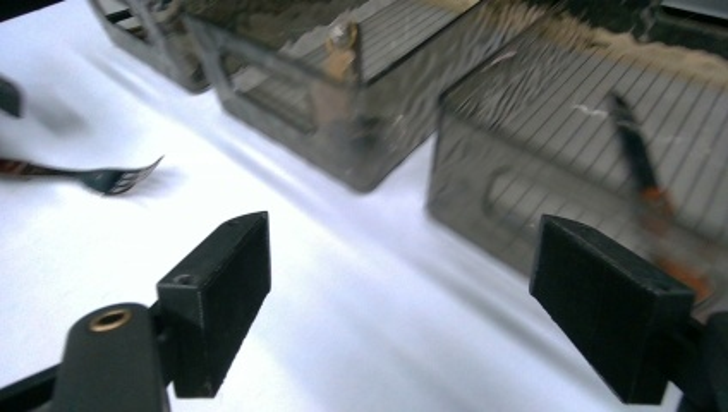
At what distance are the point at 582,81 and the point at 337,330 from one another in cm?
26.7

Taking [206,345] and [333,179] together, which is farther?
[333,179]

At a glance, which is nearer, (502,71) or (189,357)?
(189,357)

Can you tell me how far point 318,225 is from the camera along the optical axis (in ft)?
0.704

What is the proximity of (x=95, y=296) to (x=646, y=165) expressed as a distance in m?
0.330

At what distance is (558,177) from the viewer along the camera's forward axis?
0.452 feet

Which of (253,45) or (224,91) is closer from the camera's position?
(253,45)

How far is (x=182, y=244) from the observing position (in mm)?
212

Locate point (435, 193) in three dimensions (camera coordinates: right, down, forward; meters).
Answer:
(0.038, -0.007, 0.195)

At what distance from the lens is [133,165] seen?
25.6 centimetres

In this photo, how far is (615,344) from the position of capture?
7.1cm

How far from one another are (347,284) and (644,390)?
0.137m

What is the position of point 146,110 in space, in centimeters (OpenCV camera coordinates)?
(-17.2, -7.7, 29.4)

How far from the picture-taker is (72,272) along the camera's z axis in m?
0.205

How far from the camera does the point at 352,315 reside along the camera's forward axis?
18.1 cm

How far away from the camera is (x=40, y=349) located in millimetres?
179

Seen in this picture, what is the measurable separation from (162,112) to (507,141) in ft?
0.864
